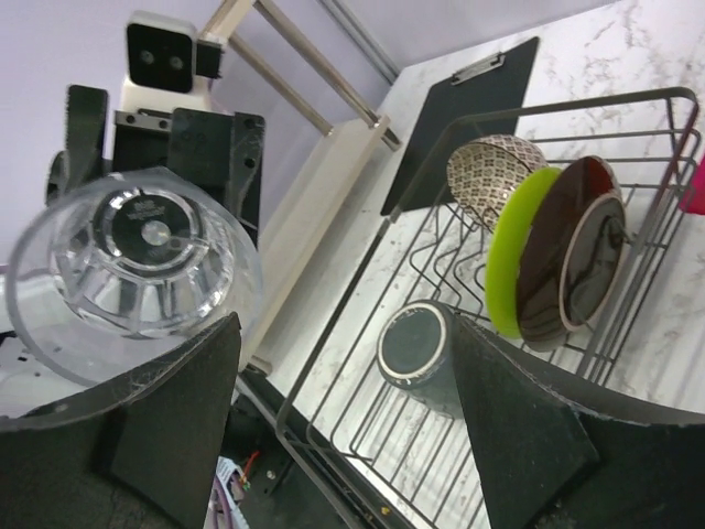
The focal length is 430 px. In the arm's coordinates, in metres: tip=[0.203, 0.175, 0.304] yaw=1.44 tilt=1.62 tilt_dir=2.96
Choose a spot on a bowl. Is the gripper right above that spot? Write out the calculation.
Bowl: at (568, 225)
Where the gripper would land: (620, 507)
Error right in the picture ≈ 0.067 m, after correcting for the viewing angle (in raw pixels, the point is left of the landing spot)
Error up in the picture ≈ 0.139 m
Picture right, in the arm's axes = (cos(yaw), sin(yaw)) = (cos(1.44), sin(1.44)) = (0.130, 0.991)
Picture up, in the arm's axes = (-sin(yaw), cos(yaw)) = (-0.991, 0.130)
Move = error right · picture right + error up · picture up = 0.067 · (0.130, 0.991) + 0.139 · (-0.991, 0.130) = (-0.129, 0.084) m
Goal = tip + move = (0.203, 0.175) + (-0.129, 0.084) = (0.074, 0.259) m
Length of the move = √((-0.129)² + 0.084²) = 0.154 m
Lined up (within 0.02 m)? 0.154 ≥ 0.02, so no
